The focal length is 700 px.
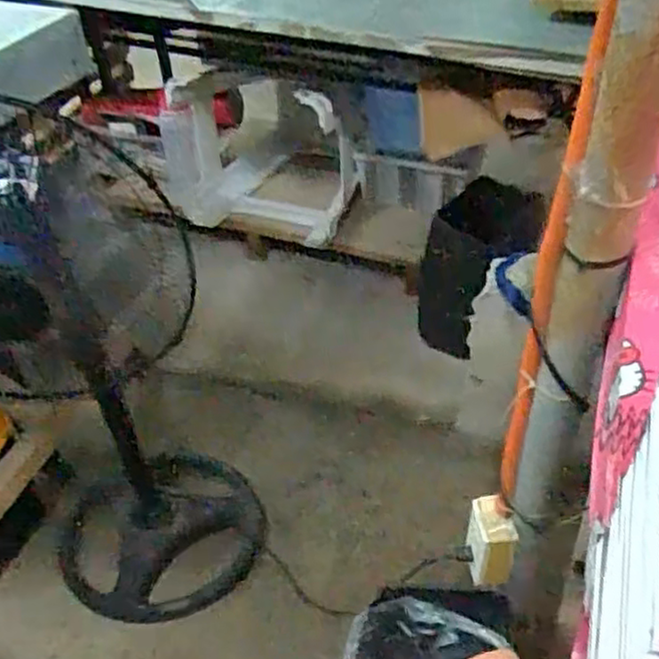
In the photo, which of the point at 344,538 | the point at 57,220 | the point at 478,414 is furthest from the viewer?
the point at 478,414

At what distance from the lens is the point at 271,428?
5.596 feet

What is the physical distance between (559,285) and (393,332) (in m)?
1.274

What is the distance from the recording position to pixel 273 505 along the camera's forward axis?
147.7 cm

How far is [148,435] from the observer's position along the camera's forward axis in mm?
1631

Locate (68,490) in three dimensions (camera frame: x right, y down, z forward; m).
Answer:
(-0.529, 0.335, 1.445)

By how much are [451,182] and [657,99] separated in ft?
4.975

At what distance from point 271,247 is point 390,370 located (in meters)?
0.571

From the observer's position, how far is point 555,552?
902 millimetres

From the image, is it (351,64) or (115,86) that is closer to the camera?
(351,64)

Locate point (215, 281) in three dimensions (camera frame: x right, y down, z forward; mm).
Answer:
(-324, -124, 2134)

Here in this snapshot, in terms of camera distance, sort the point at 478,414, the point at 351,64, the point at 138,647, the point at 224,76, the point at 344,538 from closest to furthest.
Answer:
the point at 138,647
the point at 344,538
the point at 478,414
the point at 351,64
the point at 224,76

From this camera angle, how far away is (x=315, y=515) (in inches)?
57.15

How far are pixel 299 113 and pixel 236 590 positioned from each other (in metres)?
1.281

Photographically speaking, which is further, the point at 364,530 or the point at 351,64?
the point at 351,64

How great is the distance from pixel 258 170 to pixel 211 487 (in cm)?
107.7

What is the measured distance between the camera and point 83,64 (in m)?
1.296

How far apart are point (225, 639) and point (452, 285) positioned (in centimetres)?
108.4

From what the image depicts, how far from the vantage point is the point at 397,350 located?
189.6cm

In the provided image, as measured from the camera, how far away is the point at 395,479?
59.15 inches

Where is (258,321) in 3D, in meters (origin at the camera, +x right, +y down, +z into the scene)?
(-0.196, -0.011, 2.062)

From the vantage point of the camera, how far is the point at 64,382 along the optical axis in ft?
3.480

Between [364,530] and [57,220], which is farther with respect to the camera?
[364,530]
